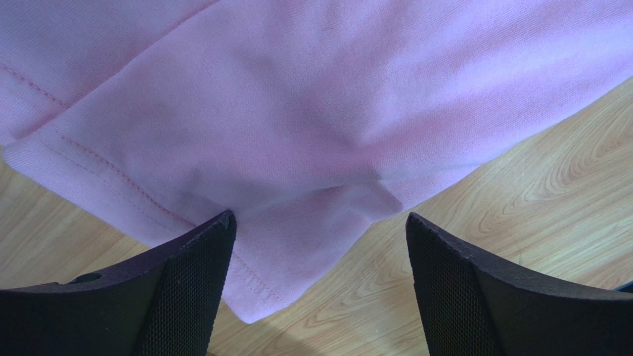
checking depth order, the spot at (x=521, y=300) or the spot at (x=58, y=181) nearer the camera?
The spot at (x=521, y=300) is nearer the lens.
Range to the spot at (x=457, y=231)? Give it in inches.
I'd say 7.4in.
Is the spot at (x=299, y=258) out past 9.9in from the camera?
No
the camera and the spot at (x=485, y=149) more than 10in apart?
No
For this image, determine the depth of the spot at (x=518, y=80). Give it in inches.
Its depth is about 5.0in.
